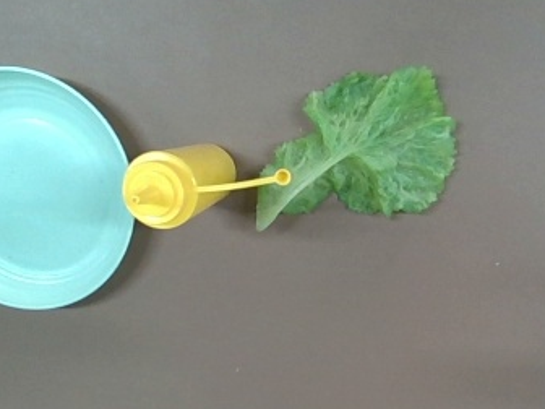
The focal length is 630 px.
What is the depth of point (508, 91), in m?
0.48
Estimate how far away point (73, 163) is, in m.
0.52
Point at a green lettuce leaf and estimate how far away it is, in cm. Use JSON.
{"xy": [378, 151], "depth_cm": 48.4}
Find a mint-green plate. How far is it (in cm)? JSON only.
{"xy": [13, 163], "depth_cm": 53.0}
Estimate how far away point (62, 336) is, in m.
0.58
